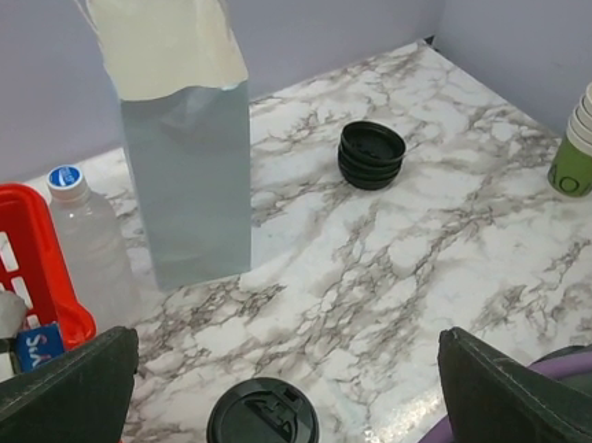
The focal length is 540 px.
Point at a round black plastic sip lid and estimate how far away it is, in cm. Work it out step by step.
Pixel: (374, 140)
Endpoints: (342, 132), (404, 151)
Apparent size = √((404 − 342)² + (151 − 132)²) = 65 px
Real size ≈ 9.1 cm
Distance from the camera = focal length × real size / apparent size = 540 × 9.1 / 65 = 75.6 cm
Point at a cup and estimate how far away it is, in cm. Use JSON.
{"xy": [581, 163], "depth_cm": 73.2}
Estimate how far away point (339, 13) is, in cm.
86.6
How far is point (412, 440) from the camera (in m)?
0.553
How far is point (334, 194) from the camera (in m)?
0.759
